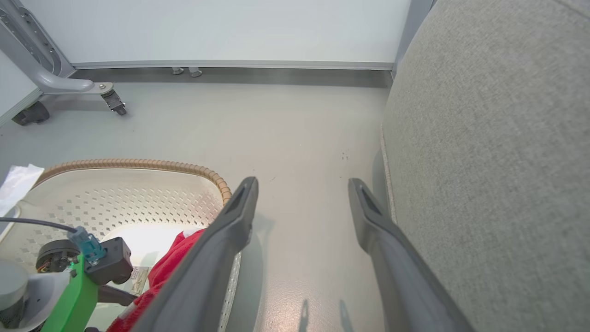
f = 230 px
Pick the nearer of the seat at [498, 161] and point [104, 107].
seat at [498, 161]
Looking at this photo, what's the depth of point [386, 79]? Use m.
0.632
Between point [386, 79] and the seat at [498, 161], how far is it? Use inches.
23.0
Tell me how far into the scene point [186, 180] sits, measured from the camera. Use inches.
11.6
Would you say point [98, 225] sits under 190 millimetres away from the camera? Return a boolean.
False
